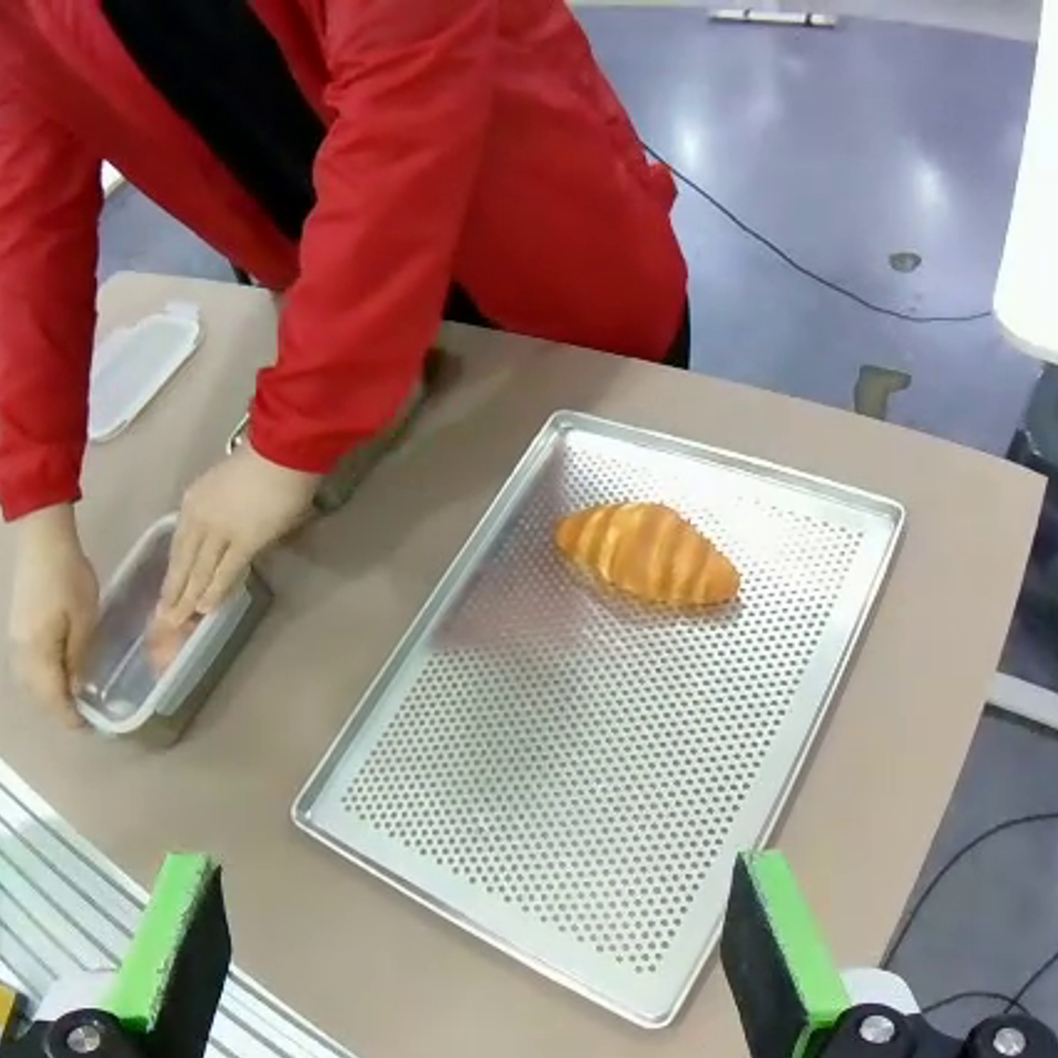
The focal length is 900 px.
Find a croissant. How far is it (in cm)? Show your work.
Position in the image: (649, 552)
Endpoints: (565, 556), (728, 556)
Size in pixels = 728 - 565 = 163 px
Actual size ~ 12.0 cm
Distance = focal length * actual size / size in pixels = 900 * 12.0 / 163 = 66.3 cm
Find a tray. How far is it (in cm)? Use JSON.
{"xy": [602, 723], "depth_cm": 61.2}
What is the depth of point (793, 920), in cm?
11.3
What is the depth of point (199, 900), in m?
0.121
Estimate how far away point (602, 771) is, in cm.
59.4
